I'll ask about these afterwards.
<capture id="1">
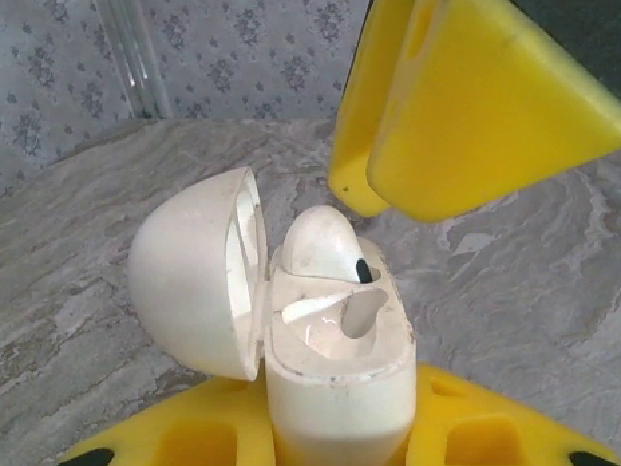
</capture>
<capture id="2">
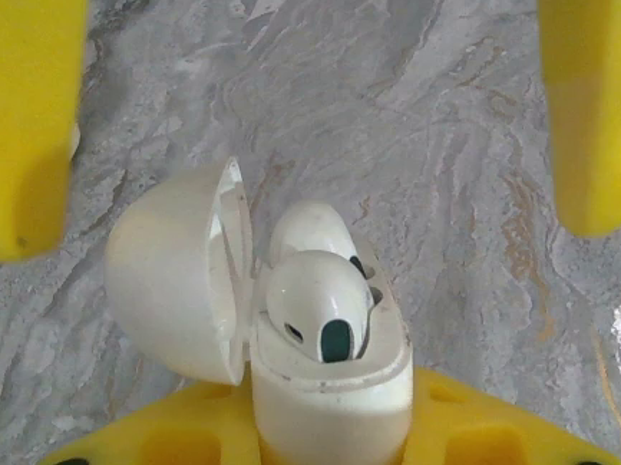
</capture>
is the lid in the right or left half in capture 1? left
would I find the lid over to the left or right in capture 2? left
